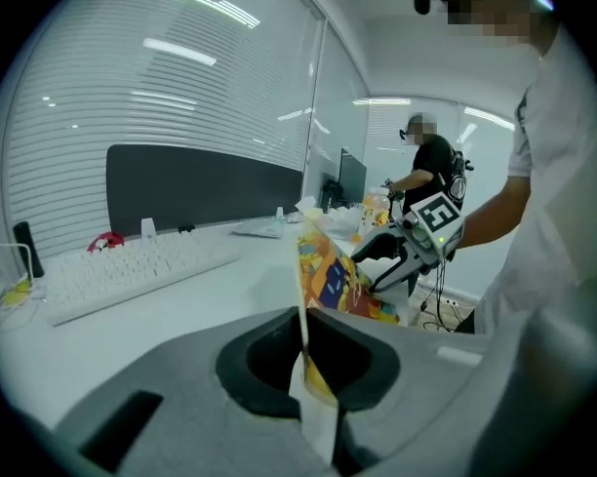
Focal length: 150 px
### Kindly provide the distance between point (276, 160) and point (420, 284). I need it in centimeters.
206.5

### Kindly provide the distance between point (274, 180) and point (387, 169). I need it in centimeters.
163.9

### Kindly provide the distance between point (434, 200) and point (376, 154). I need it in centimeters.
189.2

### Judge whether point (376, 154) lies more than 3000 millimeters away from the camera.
nope

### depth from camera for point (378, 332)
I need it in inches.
2.3

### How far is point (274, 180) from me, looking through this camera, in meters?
0.644

